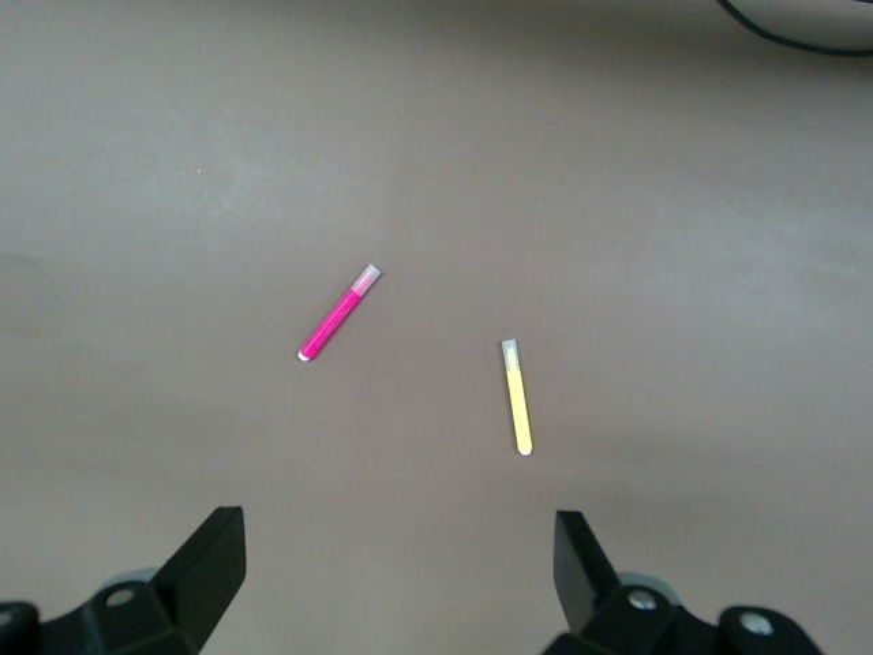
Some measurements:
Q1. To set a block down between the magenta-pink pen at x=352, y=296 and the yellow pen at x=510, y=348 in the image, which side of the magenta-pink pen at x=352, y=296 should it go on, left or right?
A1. right

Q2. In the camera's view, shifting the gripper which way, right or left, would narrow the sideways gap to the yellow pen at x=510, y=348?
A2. right

